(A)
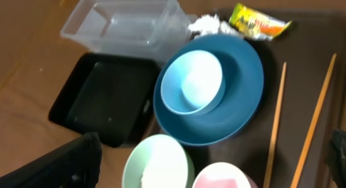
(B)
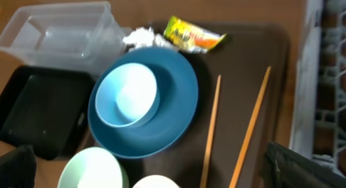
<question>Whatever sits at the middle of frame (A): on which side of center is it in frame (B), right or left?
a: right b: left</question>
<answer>b</answer>
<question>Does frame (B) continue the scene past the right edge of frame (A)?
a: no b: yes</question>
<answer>b</answer>
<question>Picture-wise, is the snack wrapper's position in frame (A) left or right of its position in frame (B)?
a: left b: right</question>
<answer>b</answer>
